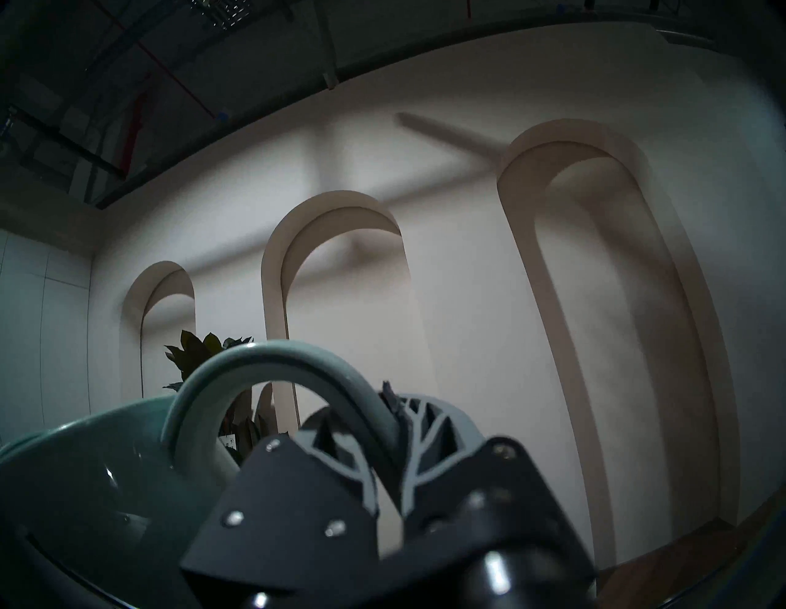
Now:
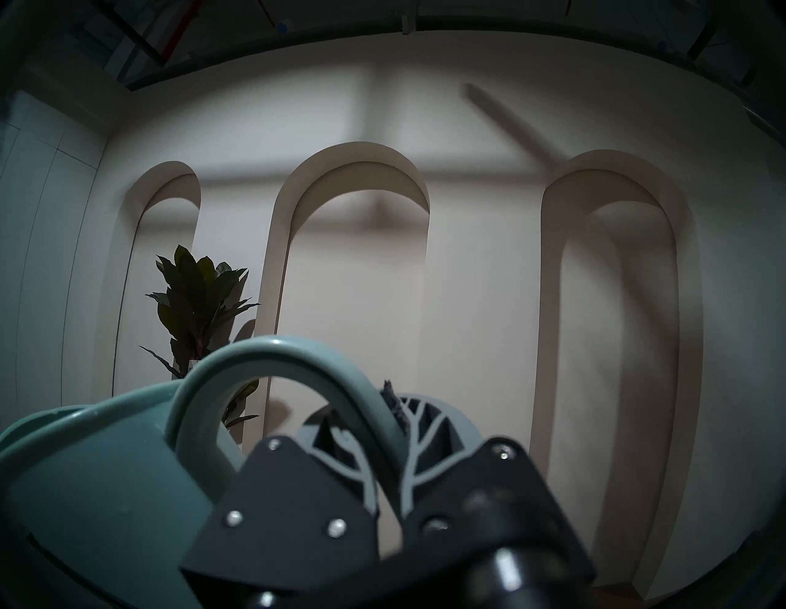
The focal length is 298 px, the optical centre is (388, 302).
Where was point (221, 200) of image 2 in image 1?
[212, 283]
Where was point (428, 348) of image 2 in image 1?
[440, 356]
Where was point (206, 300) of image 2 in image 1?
hidden
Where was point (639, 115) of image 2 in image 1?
[559, 82]
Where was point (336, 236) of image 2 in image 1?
[325, 283]
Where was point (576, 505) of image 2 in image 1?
[638, 462]
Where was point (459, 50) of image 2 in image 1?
[382, 87]
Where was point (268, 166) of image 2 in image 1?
[246, 241]
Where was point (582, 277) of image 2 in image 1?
[561, 244]
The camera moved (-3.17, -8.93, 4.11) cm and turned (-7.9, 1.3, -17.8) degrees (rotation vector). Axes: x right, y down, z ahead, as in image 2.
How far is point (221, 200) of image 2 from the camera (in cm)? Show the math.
In image 1: (212, 283)
Lens distortion: too large to triangulate
Estimated depth ~ 159.0 cm
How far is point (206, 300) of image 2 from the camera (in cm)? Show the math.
In image 1: hidden, so can't triangulate
Estimated depth ~ 125.2 cm
